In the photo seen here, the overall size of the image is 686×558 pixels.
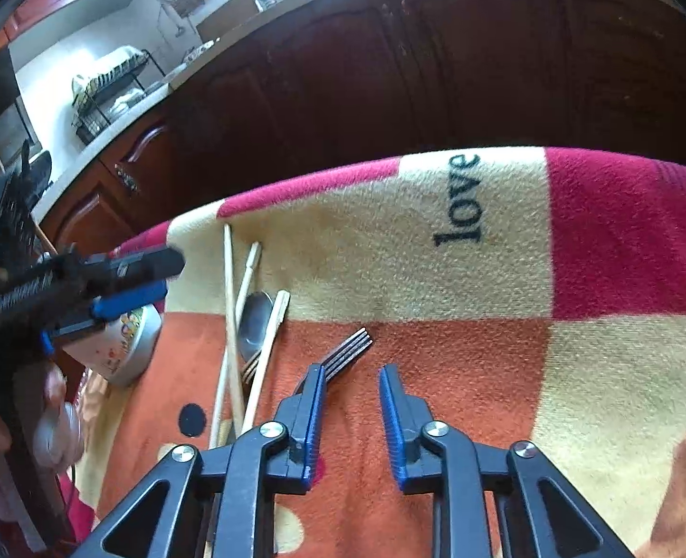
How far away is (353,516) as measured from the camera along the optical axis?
108mm

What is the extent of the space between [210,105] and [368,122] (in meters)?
0.569

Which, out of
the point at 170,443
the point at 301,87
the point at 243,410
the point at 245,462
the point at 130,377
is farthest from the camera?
the point at 301,87

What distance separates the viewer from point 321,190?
18.6 centimetres

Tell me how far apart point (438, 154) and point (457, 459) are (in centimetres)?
15.4

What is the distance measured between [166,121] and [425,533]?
47.56 inches

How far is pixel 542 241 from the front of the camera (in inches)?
4.72

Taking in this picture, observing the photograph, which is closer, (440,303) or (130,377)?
(440,303)

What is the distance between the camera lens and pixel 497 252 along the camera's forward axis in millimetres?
132

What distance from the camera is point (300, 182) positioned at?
198 mm

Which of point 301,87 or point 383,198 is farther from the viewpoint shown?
point 301,87

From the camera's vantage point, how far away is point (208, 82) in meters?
0.754

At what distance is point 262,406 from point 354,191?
0.474ft

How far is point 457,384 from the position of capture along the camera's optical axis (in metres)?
0.127

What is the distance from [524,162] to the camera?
12.7 cm

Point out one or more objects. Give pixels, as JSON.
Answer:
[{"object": "black wire dish rack", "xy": [111, 90]}, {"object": "pale countertop", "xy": [121, 119]}]

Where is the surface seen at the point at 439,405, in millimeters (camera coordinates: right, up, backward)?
(46, -60, -125)

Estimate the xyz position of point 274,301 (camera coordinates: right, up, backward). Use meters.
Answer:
(-0.048, -0.015, -0.203)
